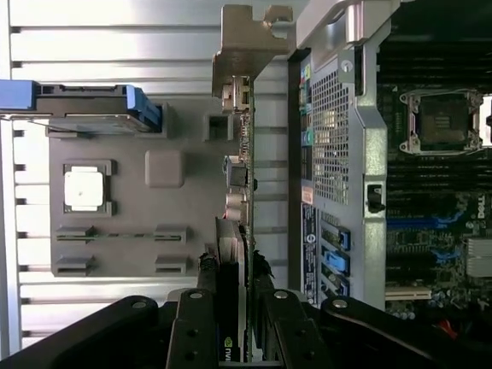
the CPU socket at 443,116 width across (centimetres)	8.2
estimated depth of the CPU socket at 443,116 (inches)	15.1
